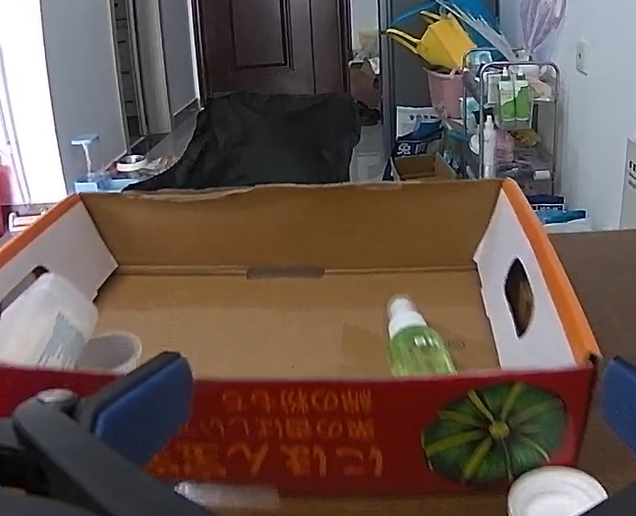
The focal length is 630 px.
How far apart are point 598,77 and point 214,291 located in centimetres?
139.4

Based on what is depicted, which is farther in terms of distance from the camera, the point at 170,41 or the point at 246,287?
the point at 170,41

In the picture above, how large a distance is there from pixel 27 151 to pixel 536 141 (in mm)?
2178

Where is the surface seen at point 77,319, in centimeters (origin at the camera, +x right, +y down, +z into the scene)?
(-13.0, 3.4, 32.3)

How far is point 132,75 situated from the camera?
3650 mm

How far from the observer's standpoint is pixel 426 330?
1.101ft

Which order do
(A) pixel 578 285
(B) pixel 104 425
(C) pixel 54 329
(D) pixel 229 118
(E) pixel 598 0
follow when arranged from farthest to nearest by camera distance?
(D) pixel 229 118, (E) pixel 598 0, (A) pixel 578 285, (C) pixel 54 329, (B) pixel 104 425

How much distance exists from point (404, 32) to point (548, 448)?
258.9 centimetres

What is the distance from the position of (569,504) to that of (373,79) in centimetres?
417.9

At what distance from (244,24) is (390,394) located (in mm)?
4655

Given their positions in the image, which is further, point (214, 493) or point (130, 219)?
point (130, 219)

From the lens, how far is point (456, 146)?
7.471 feet

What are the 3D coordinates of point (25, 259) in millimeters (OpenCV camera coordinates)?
(-195, 4, 390)

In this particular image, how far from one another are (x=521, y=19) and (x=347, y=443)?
233.9 cm

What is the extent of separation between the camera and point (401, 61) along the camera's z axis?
283.0 centimetres

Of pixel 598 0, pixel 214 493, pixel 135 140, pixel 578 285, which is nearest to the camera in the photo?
pixel 214 493

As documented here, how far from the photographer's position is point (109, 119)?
3.249 meters

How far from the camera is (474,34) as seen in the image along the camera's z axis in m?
2.313

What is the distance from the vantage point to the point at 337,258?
1.519 ft

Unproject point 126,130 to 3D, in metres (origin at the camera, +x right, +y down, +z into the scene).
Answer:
(-1.133, -0.726, 3.536)

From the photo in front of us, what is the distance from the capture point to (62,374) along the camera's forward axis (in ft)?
0.823

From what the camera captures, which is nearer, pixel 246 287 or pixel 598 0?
pixel 246 287

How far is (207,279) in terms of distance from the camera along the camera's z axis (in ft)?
1.558
